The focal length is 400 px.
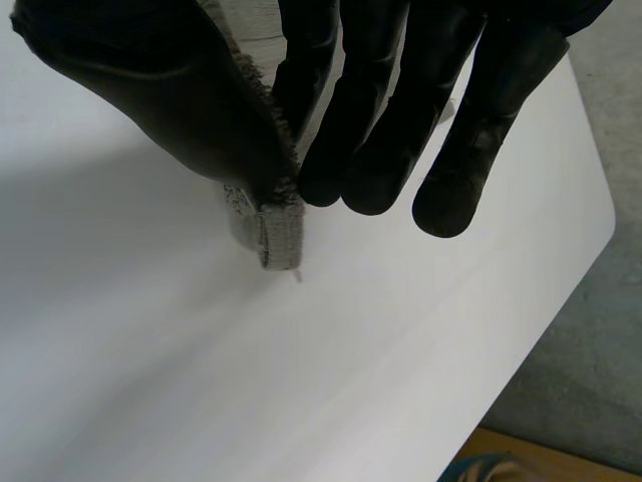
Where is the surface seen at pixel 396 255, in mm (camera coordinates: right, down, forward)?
(66, 15, 330)

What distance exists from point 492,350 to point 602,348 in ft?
1.765

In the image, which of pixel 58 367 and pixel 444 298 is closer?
pixel 58 367

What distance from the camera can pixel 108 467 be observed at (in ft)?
0.624

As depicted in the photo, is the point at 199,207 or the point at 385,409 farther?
the point at 385,409

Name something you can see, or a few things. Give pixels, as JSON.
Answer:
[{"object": "cloth", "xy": [276, 227]}]

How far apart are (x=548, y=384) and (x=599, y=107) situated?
611mm

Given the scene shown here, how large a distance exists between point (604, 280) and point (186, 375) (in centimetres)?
78.0

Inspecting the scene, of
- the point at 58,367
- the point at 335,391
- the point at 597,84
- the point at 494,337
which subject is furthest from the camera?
the point at 597,84

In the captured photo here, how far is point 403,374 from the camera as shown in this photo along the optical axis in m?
0.321

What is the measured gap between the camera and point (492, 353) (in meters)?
0.403

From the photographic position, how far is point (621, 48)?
1.875 feet

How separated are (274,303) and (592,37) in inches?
25.76

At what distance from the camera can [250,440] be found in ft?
0.772

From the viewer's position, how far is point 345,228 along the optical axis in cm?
29.7

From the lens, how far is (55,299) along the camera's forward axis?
18.1cm

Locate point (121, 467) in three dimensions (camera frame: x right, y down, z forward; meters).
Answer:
(-0.097, 0.114, 0.194)

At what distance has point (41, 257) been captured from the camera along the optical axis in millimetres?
178
